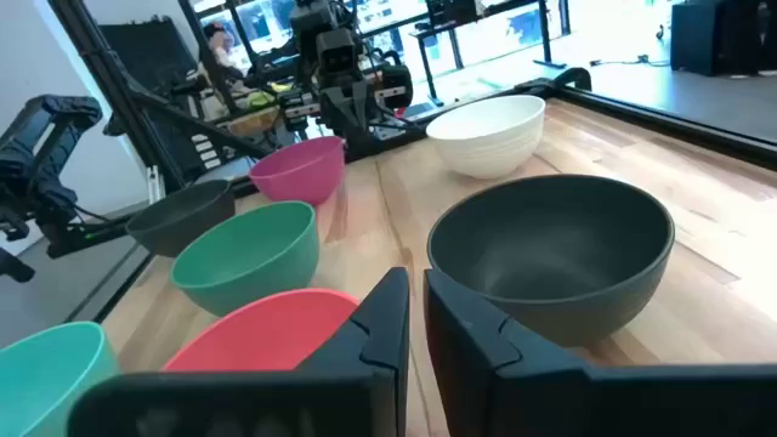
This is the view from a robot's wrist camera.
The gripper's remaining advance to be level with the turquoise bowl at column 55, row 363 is 17 centimeters.
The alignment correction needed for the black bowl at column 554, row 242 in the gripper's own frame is 12 centimeters right and 8 centimeters down.
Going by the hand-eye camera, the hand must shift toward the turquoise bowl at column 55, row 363 down.
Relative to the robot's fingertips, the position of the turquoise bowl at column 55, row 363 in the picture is lower.
